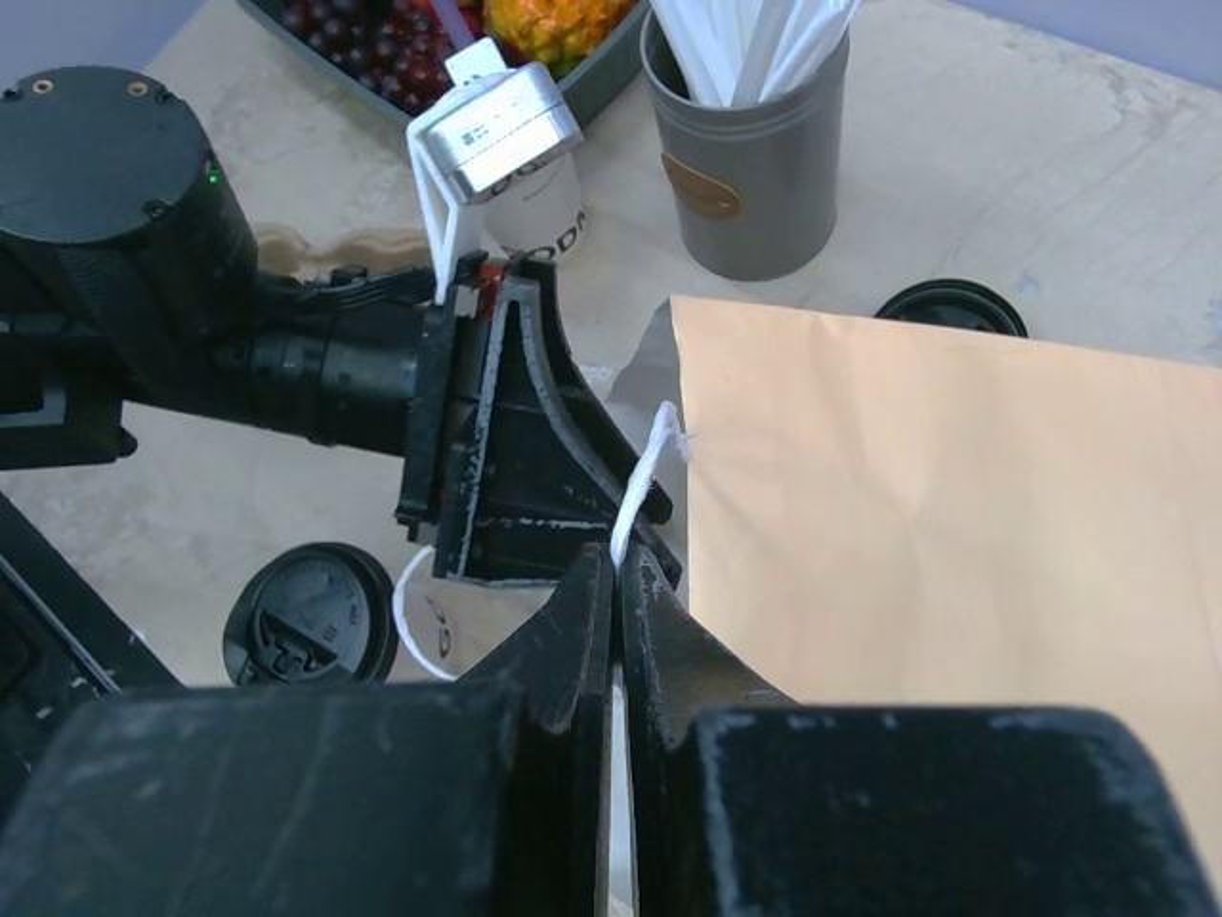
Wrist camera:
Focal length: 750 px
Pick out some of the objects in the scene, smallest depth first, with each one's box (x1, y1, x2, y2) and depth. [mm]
white plastic straw: [762, 0, 859, 101]; 311 mm
white plastic straw: [731, 0, 792, 107]; 329 mm
black cup lid: [223, 543, 397, 686]; 363 mm
white plastic straw: [676, 4, 741, 105]; 403 mm
white plastic straw: [653, 0, 724, 107]; 406 mm
gray cup: [642, 13, 850, 281]; 411 mm
black cup lid: [876, 279, 1029, 338]; 447 mm
red grape bunch: [281, 0, 483, 117]; 581 mm

